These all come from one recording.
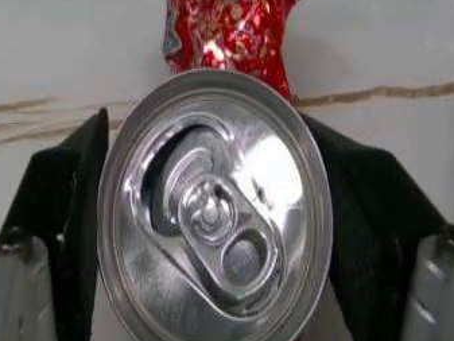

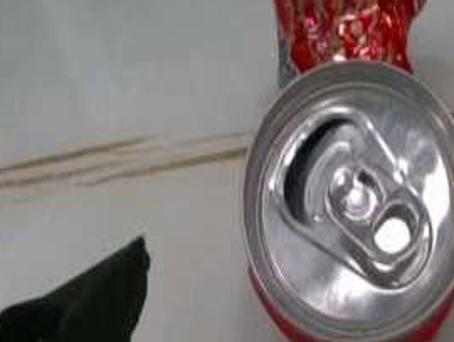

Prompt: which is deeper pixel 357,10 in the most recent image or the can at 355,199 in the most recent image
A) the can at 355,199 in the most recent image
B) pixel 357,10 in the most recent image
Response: B)

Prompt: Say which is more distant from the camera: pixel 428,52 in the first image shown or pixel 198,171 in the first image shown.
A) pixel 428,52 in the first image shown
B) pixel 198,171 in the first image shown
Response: A)

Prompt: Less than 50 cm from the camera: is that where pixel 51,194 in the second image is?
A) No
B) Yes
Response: B)

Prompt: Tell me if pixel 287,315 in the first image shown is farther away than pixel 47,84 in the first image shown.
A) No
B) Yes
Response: A)

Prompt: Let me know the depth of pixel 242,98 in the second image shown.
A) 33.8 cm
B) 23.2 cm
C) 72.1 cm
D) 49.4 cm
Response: B)

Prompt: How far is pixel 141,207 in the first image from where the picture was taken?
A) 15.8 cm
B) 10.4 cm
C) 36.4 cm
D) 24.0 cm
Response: B)

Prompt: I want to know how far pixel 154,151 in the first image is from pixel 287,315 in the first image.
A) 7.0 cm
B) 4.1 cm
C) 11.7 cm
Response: B)

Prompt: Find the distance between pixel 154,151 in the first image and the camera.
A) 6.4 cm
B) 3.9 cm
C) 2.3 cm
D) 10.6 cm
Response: D)

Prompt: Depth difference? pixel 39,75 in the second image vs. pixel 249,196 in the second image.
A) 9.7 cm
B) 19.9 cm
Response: B)

